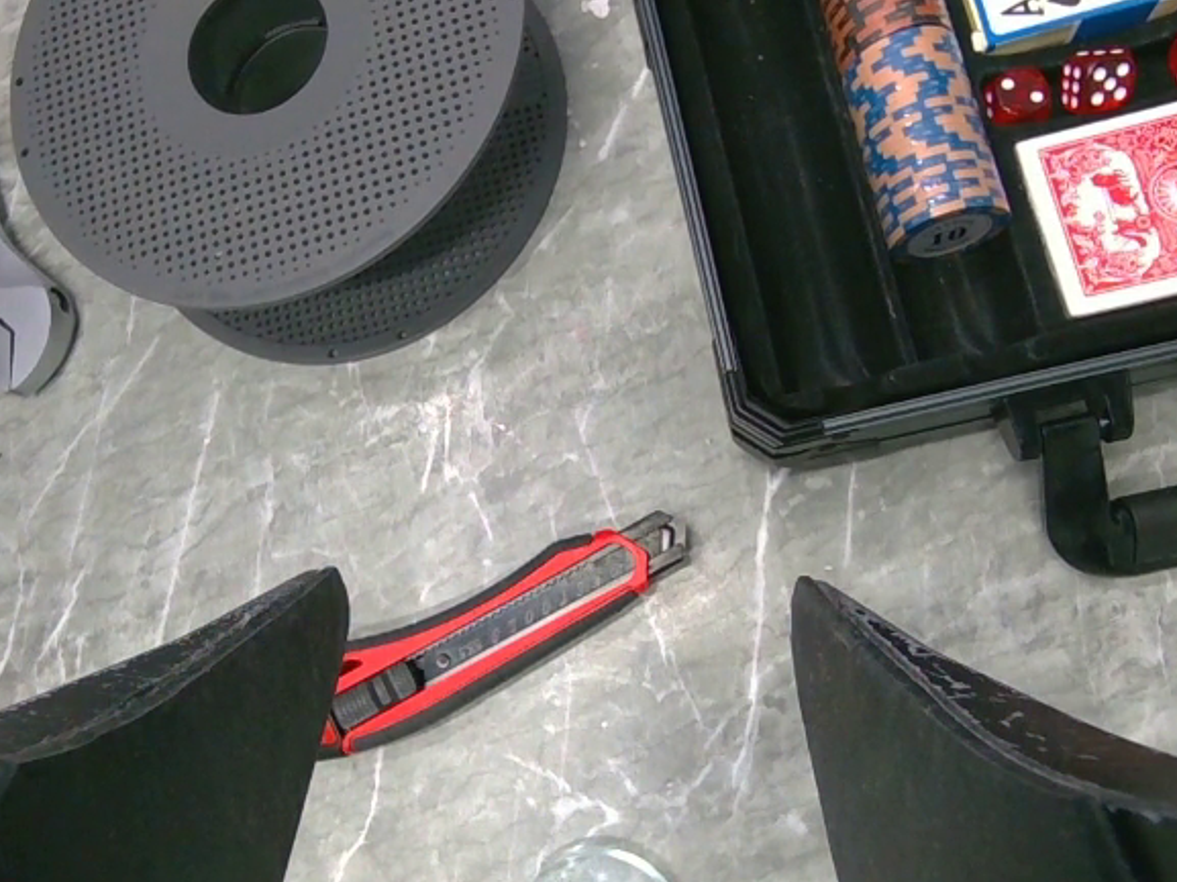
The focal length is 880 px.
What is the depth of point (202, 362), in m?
0.371
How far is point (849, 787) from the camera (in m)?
0.114
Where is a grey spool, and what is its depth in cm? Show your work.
Position in the image: (288, 150)
Edges: (23, 179), (553, 179)
Apparent size = 553 - 23 = 530 px
Real size ≈ 19.6 cm
Depth = focal length × real size / apparent size = 880 × 19.6 / 530 = 32.5 cm
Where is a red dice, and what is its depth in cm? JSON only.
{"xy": [1098, 72], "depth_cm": 29.9}
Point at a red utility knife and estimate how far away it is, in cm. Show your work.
Position in the image: (415, 670)
Edges: (481, 595), (518, 672)
Apparent size = √((518 - 481)² + (672 - 595)²) = 85 px
Real size ≈ 3.1 cm
Depth = focal length × real size / apparent size = 880 × 3.1 / 85 = 32.1 cm
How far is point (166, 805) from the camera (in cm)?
8.9
